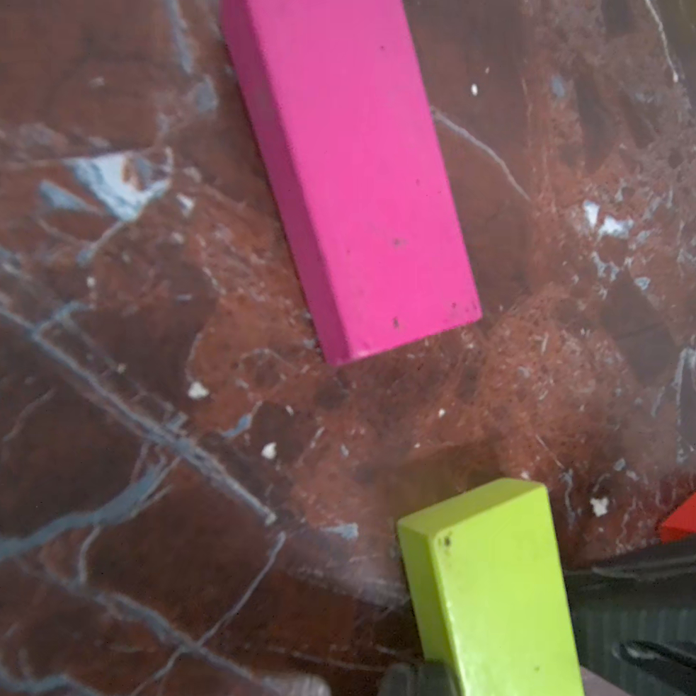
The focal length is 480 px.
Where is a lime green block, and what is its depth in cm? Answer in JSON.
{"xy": [479, 545], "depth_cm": 9.0}
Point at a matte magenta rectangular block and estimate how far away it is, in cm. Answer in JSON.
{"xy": [323, 52], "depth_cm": 7.7}
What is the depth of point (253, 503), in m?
0.085
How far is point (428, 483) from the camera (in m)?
0.102
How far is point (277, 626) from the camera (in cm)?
8.7
